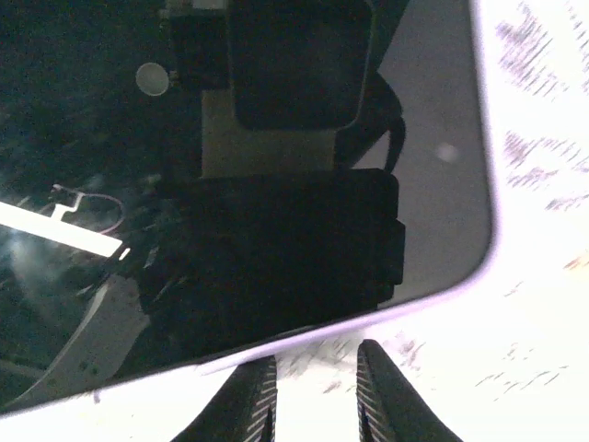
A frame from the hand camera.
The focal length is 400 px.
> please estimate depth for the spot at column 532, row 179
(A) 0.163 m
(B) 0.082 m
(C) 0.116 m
B
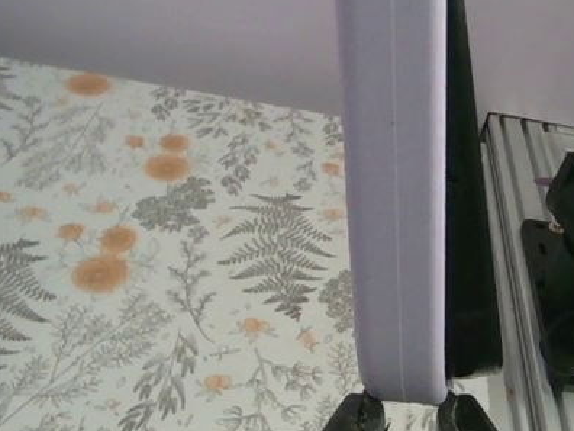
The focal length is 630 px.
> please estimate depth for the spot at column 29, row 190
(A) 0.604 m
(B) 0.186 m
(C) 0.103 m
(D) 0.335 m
A
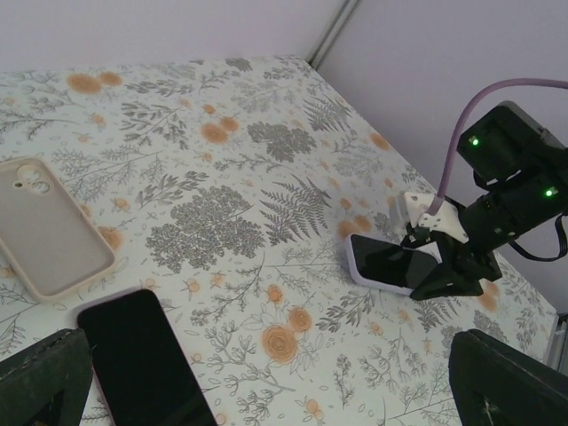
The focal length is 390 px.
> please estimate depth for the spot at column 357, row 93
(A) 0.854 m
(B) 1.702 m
A
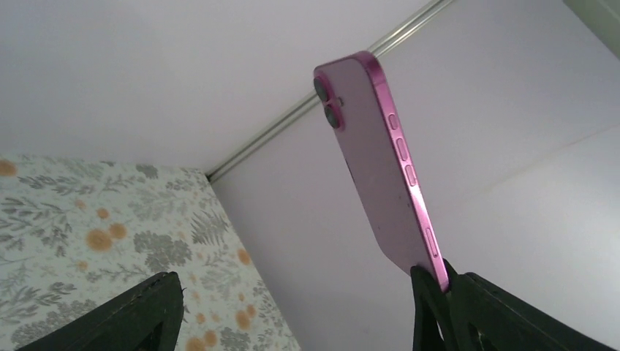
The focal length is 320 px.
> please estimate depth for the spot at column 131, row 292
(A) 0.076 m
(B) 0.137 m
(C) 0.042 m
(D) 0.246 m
A
